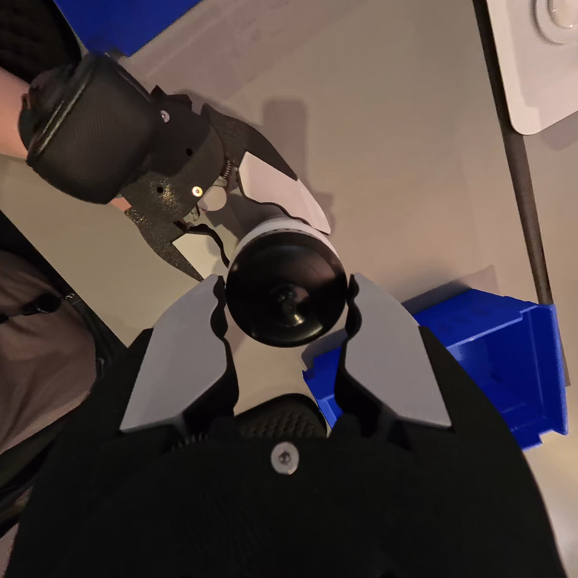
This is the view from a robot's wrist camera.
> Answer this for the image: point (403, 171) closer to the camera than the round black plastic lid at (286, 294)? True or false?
false
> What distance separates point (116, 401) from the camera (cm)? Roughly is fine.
approximately 7 centimetres
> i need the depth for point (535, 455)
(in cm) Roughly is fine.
approximately 49 centimetres
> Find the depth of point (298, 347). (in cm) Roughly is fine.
approximately 38 centimetres
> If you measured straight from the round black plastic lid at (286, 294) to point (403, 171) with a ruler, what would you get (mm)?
approximately 282 millimetres
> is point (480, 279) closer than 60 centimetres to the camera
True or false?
true
